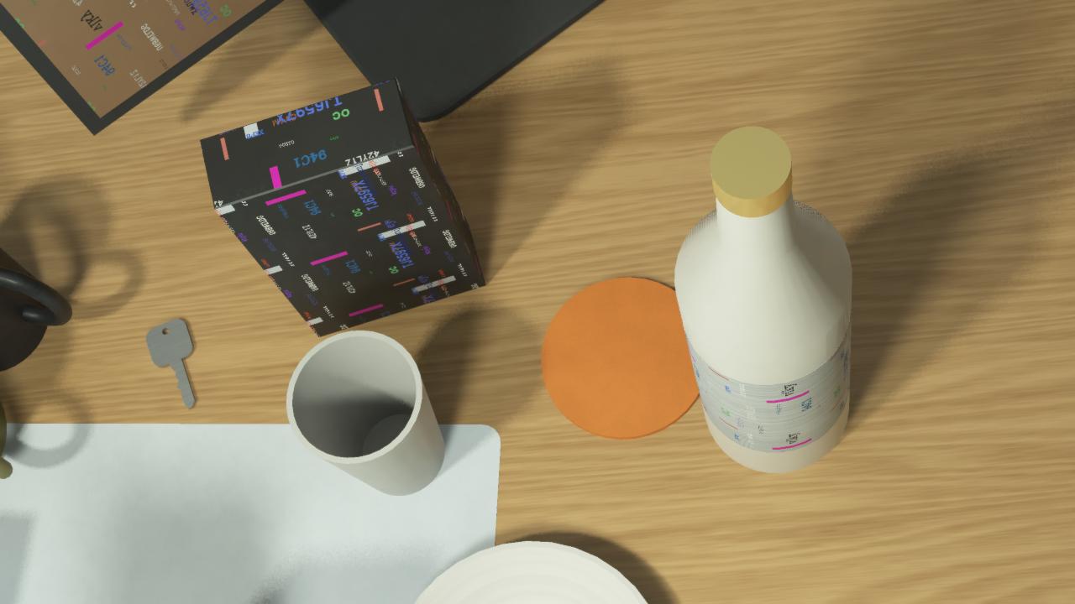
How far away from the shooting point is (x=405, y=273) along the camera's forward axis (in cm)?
93.8

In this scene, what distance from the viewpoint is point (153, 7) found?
0.919 m

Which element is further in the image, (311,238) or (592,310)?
(592,310)

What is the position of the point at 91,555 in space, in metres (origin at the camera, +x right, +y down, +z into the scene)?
(-0.243, 0.138, 0.962)

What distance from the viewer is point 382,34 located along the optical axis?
1.038 metres

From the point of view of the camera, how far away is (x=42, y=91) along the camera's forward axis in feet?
3.522

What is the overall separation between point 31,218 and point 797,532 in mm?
484

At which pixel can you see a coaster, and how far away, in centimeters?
[620, 359], 95.0 centimeters

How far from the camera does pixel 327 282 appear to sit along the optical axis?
3.031ft

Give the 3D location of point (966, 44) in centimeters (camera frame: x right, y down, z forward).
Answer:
(24.0, -14.4, 98.8)

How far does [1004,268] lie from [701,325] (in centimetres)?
26.1

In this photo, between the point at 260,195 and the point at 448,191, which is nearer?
the point at 260,195

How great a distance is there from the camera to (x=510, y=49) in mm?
1021

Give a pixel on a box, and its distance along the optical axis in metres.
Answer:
(344, 208), 0.853 metres

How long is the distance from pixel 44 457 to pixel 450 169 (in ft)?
0.917

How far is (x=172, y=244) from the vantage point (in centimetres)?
102.2

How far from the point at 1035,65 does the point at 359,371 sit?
1.341 ft

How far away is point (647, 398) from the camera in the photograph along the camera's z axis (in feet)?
3.084

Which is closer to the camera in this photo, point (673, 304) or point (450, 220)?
point (450, 220)
